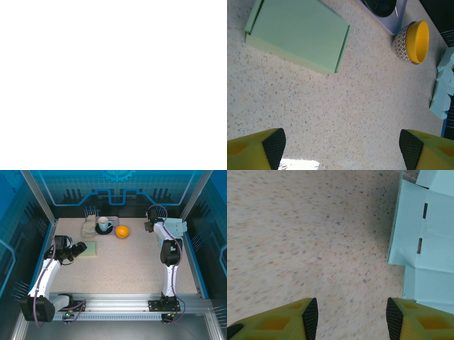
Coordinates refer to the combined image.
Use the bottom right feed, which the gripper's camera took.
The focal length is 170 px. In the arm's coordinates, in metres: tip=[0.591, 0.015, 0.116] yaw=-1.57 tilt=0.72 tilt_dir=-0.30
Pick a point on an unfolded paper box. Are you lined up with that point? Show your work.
Unfolded paper box: at (449, 245)
Going straight down, the gripper lands at: (329, 294)
Error right in the picture ≈ 0.154 m
Error up in the picture ≈ 0.057 m
Picture right, in the arm's axes = (cos(yaw), sin(yaw)) = (cos(-1.57), sin(-1.57)) = (0.001, -1.000)
Picture up, in the arm's axes = (-sin(yaw), cos(yaw)) = (1.000, 0.001)
Move = error right × picture right + error up × picture up = 0.154 × (0.001, -1.000) + 0.057 × (1.000, 0.001) = (0.057, -0.154) m
New position = tip + move = (0.591, 0.015) + (0.057, -0.154) = (0.648, -0.139) m
Length of the move = √(0.057² + (-0.154)²) = 0.164 m
Lined up (within 0.02 m)? 0.164 ≥ 0.02, so no
